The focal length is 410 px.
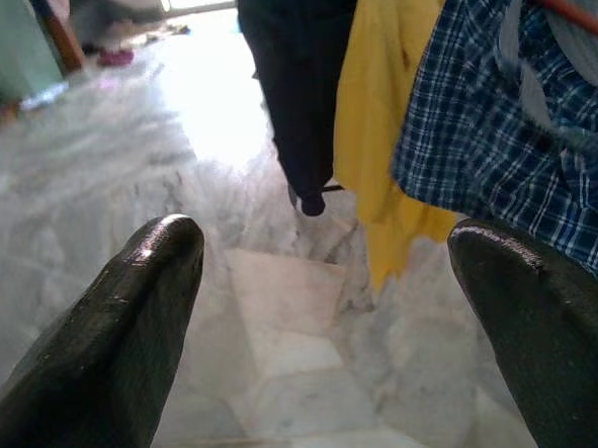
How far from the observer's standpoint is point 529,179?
305mm

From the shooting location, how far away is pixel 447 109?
0.405 meters

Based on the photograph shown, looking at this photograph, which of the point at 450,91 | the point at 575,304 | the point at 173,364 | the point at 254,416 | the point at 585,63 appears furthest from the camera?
the point at 254,416

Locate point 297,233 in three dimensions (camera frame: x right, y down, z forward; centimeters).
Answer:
(-0.3, 2.5, 114.9)

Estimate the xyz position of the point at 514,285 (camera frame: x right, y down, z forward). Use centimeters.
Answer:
(4.1, 1.2, 7.7)

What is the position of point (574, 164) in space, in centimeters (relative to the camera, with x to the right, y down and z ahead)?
(18.8, -4.1, 27.5)

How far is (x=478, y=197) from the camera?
0.411m

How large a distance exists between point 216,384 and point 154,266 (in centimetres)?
87.2

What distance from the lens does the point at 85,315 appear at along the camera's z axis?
6.3 cm

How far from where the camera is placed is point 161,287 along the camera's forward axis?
0.075 m

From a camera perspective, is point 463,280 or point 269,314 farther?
point 269,314

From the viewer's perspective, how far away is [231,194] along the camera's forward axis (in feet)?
4.292

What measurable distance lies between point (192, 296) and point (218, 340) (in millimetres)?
887

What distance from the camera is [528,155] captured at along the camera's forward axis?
1.005ft

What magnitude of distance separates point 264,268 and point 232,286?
0.093 m

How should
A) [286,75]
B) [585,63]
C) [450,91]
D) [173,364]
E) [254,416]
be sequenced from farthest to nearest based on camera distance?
[254,416] > [286,75] > [450,91] > [585,63] > [173,364]

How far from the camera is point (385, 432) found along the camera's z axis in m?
0.782

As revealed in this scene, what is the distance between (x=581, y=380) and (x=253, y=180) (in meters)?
1.312

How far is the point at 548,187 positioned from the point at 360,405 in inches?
25.52

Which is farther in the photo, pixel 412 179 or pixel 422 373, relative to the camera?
pixel 422 373

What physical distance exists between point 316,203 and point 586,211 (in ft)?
1.503

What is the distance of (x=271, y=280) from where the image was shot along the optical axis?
1034mm
